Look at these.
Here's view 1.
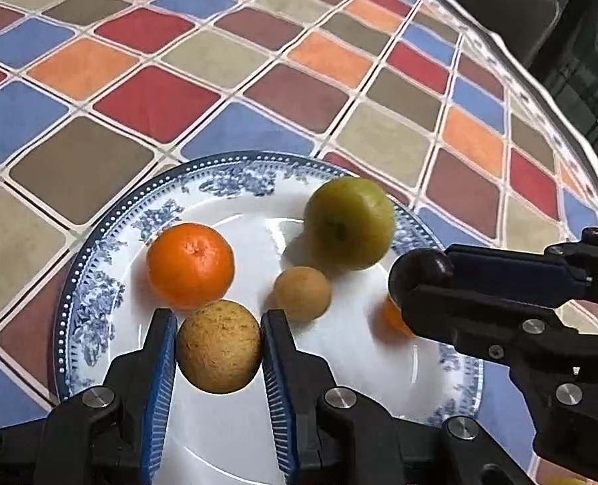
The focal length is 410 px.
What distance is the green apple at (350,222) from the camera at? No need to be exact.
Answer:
approximately 198 mm
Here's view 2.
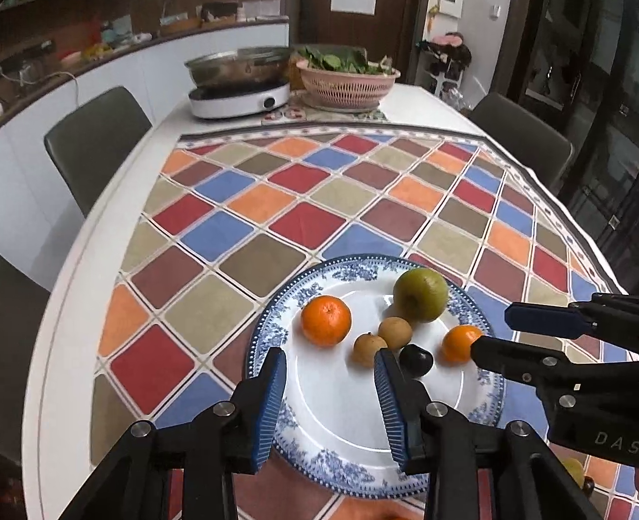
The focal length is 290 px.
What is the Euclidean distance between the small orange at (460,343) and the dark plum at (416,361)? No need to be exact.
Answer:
approximately 42 mm
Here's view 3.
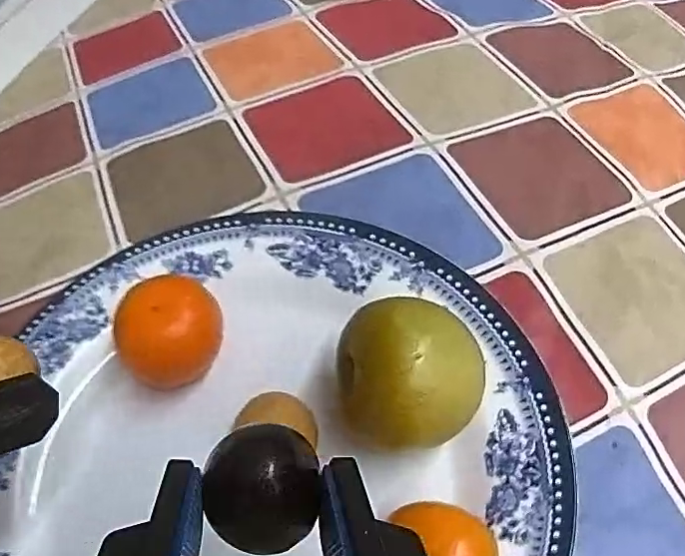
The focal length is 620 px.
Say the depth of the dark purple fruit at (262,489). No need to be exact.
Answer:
approximately 109 mm
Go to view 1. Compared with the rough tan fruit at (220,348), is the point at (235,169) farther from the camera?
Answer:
yes
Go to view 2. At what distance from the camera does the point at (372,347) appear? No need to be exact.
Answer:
approximately 207 mm
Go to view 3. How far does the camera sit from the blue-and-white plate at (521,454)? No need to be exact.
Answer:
approximately 188 mm
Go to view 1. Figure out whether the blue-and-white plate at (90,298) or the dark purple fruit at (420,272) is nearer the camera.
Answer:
the dark purple fruit
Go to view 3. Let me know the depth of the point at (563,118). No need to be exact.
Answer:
approximately 301 mm
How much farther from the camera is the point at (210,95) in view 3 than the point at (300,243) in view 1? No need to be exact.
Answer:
102 mm
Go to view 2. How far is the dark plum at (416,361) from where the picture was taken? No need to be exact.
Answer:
approximately 201 mm
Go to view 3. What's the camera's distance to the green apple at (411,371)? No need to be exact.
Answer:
approximately 173 mm
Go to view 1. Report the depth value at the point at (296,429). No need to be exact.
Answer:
approximately 75 mm
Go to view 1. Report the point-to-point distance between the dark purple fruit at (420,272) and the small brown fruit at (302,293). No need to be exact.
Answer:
approximately 67 mm
